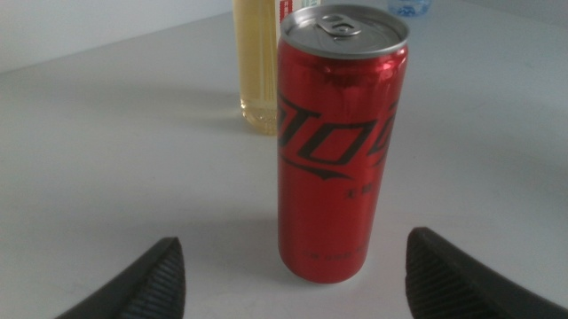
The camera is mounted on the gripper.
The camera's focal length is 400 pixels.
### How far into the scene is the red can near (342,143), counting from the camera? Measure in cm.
16.9 cm

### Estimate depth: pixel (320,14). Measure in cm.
17.6 cm

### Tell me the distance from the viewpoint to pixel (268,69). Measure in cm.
33.4 cm

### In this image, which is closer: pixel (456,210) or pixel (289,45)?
pixel (289,45)

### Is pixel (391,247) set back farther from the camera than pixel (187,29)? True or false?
false

